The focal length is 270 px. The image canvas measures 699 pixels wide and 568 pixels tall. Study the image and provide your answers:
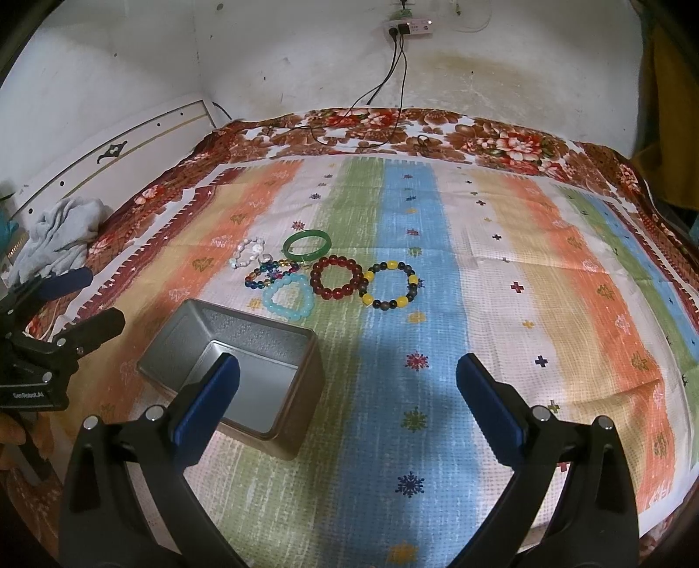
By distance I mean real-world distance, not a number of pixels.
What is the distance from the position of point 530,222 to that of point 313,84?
3.331 feet

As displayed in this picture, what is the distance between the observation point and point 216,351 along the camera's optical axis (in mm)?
263

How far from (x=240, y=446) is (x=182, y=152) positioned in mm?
1173

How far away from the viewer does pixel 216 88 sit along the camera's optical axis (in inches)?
37.47

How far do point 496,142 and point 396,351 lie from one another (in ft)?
2.85

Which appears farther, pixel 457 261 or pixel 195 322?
pixel 457 261

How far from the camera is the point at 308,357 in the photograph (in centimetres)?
19.0

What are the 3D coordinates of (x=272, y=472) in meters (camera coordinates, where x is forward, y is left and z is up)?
(0.174, 0.063, -0.157)

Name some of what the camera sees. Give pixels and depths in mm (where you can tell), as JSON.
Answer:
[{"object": "green bangle", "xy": [307, 246]}, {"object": "striped cloth", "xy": [524, 284], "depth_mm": 317}, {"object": "grey cloth", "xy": [61, 236]}, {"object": "open empty metal tin", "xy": [306, 350], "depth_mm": 193}, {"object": "dark red bead bracelet", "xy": [335, 276]}]

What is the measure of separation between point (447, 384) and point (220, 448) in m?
0.22

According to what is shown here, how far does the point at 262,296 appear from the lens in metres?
0.33

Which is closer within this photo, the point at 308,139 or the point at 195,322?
the point at 195,322

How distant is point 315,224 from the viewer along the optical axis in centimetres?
45.0

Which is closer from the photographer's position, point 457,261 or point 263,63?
point 457,261

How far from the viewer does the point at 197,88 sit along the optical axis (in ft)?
2.92

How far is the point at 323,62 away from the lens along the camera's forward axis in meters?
0.83

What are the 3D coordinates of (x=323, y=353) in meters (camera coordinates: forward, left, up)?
(0.268, 0.026, -0.072)

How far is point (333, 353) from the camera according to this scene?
0.27m
